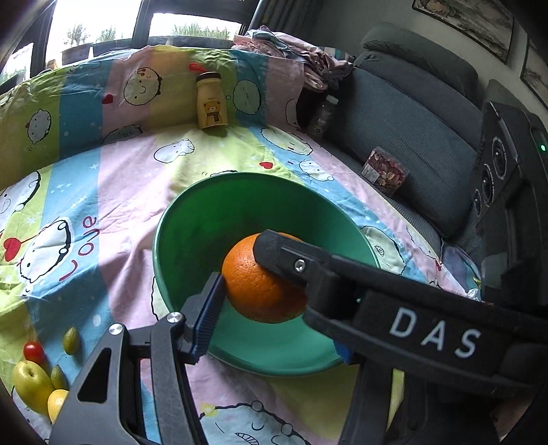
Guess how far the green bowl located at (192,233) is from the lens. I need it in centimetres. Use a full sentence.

The range from the camera to the green bowl located at (192,233) is 18.9 cm.

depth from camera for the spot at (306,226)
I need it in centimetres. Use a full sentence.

The photo places the spot at (306,226) at a depth of 25.4 cm.

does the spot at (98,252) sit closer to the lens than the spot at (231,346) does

No

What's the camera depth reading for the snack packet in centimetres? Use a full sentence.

The camera is separated from the snack packet by 51.8 cm.

